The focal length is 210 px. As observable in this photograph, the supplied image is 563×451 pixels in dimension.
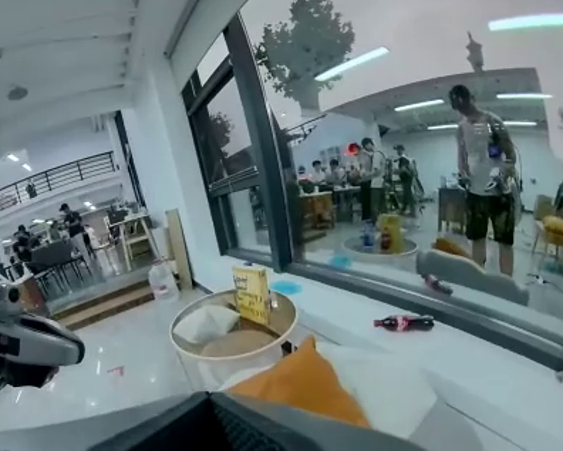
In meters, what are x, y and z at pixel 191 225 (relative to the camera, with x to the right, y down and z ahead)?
(-0.876, -0.028, 2.026)

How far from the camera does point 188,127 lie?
1.976 meters

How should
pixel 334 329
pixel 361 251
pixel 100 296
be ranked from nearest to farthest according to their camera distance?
pixel 334 329 < pixel 361 251 < pixel 100 296

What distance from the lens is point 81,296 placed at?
1.880 m

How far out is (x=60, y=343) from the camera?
0.110 m

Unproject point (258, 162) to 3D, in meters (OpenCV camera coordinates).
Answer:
(-0.140, -0.409, 1.443)

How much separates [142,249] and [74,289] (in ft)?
4.233

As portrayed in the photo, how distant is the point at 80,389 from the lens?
0.752 meters

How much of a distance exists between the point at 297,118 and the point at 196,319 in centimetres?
130.5

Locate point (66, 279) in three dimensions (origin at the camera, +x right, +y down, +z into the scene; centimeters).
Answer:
(-369.8, 72.2, 245.8)

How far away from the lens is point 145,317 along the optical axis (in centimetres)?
172.0

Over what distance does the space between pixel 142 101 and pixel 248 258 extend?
216.6 cm

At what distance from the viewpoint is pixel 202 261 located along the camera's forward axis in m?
2.116

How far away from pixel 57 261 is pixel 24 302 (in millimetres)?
1164

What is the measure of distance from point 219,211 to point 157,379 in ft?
5.428

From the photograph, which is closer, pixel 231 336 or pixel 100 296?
pixel 231 336

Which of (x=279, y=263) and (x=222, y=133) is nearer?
(x=279, y=263)

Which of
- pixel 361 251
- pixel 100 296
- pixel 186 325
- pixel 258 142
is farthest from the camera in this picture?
pixel 100 296

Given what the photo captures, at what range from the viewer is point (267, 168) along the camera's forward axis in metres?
1.425

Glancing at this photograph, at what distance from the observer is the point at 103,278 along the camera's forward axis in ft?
7.836

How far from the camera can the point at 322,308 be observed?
102.0 centimetres

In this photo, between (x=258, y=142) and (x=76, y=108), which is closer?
(x=258, y=142)

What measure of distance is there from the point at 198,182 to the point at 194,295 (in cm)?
122.8
